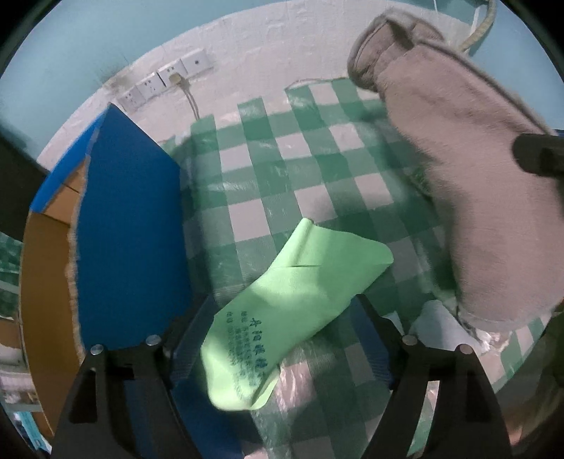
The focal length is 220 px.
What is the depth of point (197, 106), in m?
0.64
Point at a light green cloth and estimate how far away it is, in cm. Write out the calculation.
Location: (282, 307)
Edges: (252, 282), (312, 336)
Span in pixels = sqrt((312 - 252)^2 + (336 - 282)^2) = 81 px
True span ≈ 5.5 cm
Depth = focal length * true span / span in pixels = 220 * 5.5 / 81 = 14.9 cm
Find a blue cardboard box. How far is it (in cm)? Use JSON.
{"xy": [126, 226], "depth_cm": 11.0}
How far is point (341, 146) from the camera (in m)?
0.20
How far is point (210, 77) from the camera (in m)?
0.55
